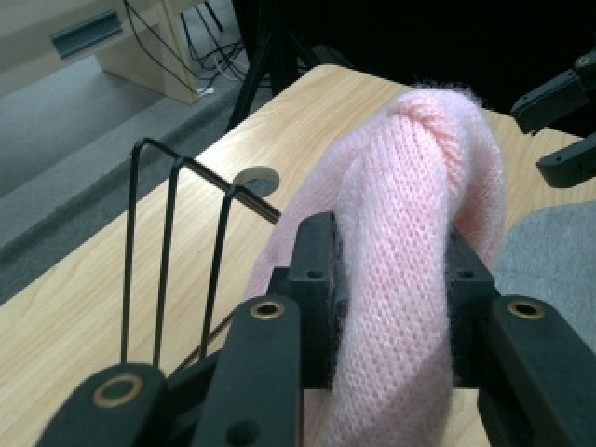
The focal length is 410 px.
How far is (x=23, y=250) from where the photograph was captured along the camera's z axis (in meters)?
1.179

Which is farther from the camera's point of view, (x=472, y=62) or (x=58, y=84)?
(x=58, y=84)

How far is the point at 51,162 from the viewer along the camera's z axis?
1429 mm

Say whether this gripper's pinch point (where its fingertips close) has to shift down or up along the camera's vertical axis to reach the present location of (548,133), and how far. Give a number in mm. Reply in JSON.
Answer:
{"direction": "up", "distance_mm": 111}

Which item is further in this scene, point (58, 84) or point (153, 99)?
point (58, 84)

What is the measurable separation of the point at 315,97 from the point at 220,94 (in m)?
1.219

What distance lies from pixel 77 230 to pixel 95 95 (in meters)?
0.734

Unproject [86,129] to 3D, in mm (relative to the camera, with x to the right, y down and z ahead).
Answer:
(-768, -344, 1540)

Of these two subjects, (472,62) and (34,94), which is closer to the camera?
(472,62)

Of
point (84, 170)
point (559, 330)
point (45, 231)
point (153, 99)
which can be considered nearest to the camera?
point (559, 330)

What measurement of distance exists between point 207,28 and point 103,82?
1.826 feet

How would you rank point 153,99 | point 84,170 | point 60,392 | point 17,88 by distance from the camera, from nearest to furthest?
point 60,392 < point 17,88 < point 84,170 < point 153,99

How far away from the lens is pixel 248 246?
36.8 cm

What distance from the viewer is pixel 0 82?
1.109 m

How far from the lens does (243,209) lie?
0.399m

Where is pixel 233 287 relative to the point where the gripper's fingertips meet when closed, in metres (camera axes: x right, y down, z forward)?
(-0.072, 0.046, 0.228)

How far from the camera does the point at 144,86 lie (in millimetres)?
1718

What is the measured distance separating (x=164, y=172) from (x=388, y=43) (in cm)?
86.3

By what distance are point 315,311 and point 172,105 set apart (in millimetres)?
1677

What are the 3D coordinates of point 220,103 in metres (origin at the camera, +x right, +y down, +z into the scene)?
(-0.296, -0.466, 1.597)

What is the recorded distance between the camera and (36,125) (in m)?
1.579

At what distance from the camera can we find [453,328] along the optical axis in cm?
7.8

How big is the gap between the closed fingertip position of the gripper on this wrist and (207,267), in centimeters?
26.6

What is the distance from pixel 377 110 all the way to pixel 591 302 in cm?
30.8

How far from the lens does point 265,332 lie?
6.7cm

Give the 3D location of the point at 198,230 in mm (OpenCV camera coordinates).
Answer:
(-92, 6, 387)

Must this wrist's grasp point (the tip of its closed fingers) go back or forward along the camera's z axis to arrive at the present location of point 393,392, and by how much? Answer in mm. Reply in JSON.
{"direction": "back", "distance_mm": 41}
